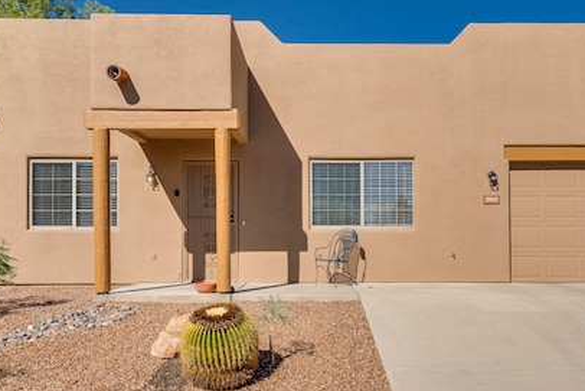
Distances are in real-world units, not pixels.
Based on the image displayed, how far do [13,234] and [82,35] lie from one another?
3.93 m

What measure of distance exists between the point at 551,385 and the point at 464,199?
15.4 feet

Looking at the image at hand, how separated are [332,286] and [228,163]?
9.09ft

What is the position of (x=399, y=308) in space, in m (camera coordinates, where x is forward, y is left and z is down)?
(5.41, -1.52, 1.58)

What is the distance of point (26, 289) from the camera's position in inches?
301

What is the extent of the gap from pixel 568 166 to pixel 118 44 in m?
8.22

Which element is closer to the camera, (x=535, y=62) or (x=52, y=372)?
(x=52, y=372)

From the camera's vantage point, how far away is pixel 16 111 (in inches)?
322

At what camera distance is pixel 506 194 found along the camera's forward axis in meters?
7.38

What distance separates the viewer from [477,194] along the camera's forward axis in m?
7.43

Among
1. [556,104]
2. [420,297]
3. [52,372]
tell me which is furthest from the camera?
[556,104]

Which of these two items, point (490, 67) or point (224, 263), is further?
point (490, 67)

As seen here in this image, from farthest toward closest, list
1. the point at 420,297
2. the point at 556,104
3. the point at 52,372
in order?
the point at 556,104
the point at 420,297
the point at 52,372

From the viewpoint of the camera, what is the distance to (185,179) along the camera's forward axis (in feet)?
25.8

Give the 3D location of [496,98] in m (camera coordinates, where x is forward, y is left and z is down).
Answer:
(7.55, -3.93, -1.84)

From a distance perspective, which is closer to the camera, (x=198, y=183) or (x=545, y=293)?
(x=545, y=293)

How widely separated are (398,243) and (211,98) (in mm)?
4155

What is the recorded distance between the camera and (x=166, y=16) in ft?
22.2

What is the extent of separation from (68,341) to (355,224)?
4.90 meters

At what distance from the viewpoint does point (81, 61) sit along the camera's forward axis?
810 centimetres

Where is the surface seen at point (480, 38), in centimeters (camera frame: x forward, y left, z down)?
(768, -363, -299)

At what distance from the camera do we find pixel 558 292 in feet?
20.3

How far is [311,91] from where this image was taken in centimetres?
785
